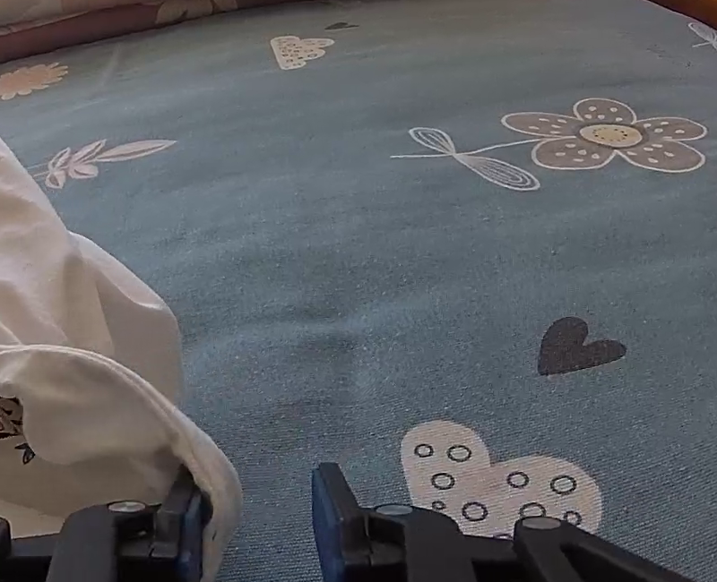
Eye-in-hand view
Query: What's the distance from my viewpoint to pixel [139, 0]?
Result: 88.5 centimeters
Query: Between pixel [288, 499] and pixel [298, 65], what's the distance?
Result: 51.6 centimeters
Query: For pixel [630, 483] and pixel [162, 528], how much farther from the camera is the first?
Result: 13.7 centimeters
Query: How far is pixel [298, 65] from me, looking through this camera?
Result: 65.2 centimeters
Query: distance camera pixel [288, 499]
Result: 23.7 centimeters
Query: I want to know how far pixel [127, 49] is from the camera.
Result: 82.4 centimeters
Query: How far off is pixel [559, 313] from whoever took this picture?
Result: 30.7 centimeters
